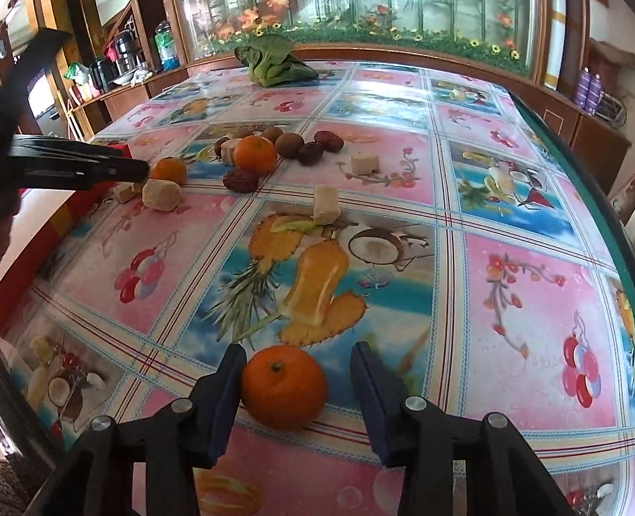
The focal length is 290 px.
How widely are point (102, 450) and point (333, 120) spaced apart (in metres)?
0.329

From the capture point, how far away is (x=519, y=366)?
0.108 m

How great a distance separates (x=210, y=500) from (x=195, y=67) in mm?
1630

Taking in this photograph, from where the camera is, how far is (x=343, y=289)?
0.146 metres

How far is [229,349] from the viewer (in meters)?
0.103

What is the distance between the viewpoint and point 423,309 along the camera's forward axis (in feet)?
0.442

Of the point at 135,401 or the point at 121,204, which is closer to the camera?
the point at 135,401

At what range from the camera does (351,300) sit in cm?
14.1

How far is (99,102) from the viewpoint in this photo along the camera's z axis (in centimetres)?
137.6

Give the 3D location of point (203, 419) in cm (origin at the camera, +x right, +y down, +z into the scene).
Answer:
(-3.1, 4.5, 6.6)

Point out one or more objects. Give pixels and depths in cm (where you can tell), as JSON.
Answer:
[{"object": "small orange", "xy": [282, 387], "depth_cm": 8.7}, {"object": "flower-painted glass panel", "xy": [347, 5]}]

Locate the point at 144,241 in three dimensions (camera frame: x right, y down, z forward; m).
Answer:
(-0.126, -0.014, 0.181)

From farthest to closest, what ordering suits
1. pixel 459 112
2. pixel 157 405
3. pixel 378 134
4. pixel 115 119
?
pixel 115 119
pixel 459 112
pixel 378 134
pixel 157 405

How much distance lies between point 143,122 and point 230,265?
0.425 metres

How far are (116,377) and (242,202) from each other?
144 millimetres

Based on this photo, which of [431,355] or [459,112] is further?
[459,112]

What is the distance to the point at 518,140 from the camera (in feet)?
0.923

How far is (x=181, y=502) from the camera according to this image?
0.036m
